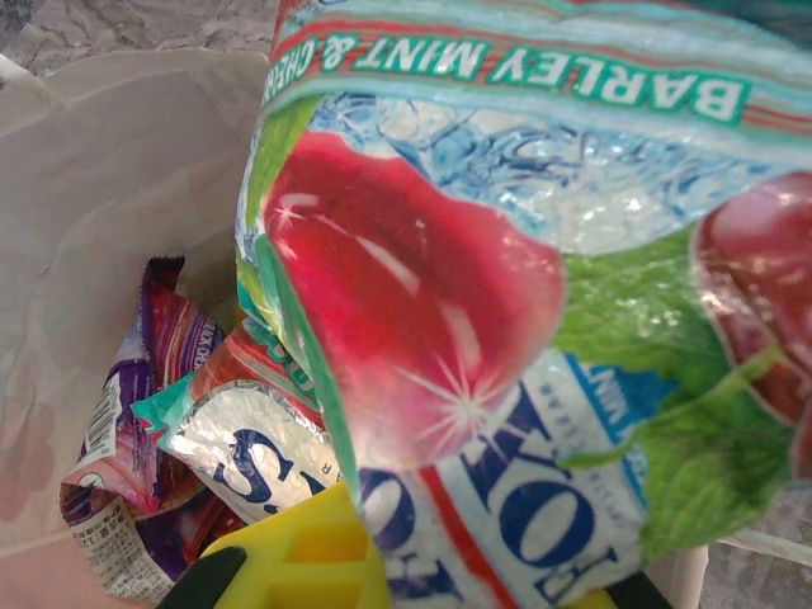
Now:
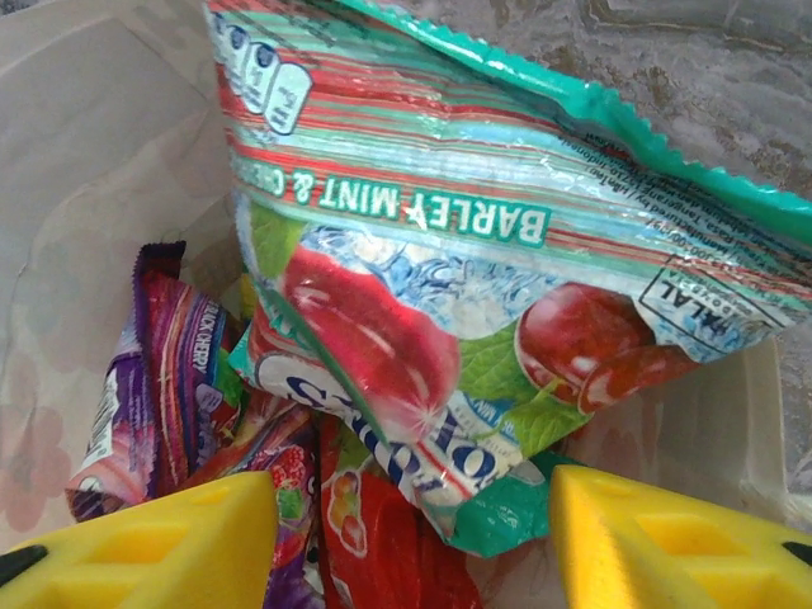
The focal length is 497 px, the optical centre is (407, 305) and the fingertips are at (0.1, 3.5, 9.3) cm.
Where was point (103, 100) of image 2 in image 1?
[155, 131]
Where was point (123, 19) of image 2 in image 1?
[193, 74]
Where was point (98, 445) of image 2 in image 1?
[100, 444]
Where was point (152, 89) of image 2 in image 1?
[199, 128]
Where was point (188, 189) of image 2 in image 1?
[202, 214]
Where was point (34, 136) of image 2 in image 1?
[86, 154]
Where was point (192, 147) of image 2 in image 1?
[216, 179]
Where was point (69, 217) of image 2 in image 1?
[92, 227]
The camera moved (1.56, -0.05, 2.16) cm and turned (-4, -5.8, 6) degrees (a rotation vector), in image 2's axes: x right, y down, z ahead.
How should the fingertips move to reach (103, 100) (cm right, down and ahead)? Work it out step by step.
Match in image 1: (155, 131)
Lens distortion: small
Without the rotation = (155, 131) rotated by (4, 5.8, -6) degrees = (192, 125)
Shift in x = 192 - 103 = 89 px
Pixels from centre = 192 - 407 = -215 px
Depth = (focal length * move right - pixels from centre * move ahead) / shift = (497 * 1.56 - (-215) * 2.16) / 89 = (775.32 - (-464.4)) / 89 = 1239.72 / 89 = 13.9 cm
Right of the camera = (x - centre x) * depth / focal length = (103 - 407) * 13.9 / 497 = -8.5 cm
Down from the camera = (y - centre y) * depth / focal length = (100 - 305) * 13.9 / 497 = -5.7 cm
From the fingertips = (right, down, depth) - fingertips = (-8.5, -5.7, 13.9) - (0.1, 3.5, 9.3) = (-8.6, -9.2, 4.6) cm
Between the fingers? no
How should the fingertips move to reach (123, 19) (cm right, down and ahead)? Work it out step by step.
Match in image 1: (193, 74)
Lens distortion: small
Without the rotation = (193, 74) rotated by (4, 5.8, -6) degrees = (220, 62)
Shift in x = 220 - 123 = 97 px
Pixels from centre = 220 - 407 = -187 px
Depth = (focal length * move right - pixels from centre * move ahead) / shift = (497 * 1.56 - (-187) * 2.16) / 97 = (775.32 - (-403.92)) / 97 = 1179.24 / 97 = 12.2 cm
Right of the camera ~ -7.1 cm
Down from the camera ~ -7.1 cm
From the fingertips = (right, down, depth) - fingertips = (-7.1, -7.1, 12.2) - (0.1, 3.5, 9.3) = (-7.2, -10.6, 2.9) cm
Between the fingers? no
